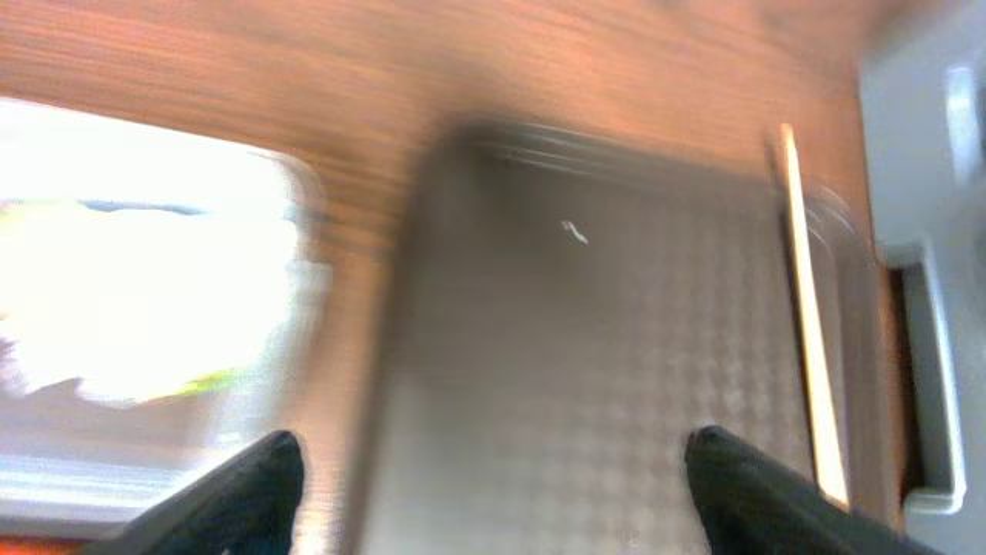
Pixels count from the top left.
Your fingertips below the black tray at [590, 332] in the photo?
yes
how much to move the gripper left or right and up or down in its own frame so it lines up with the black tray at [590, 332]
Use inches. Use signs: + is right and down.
[+2.1, +3.2]
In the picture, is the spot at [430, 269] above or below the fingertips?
above
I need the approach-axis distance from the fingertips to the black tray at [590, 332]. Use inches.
6.9
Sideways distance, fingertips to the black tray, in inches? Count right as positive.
+2.1
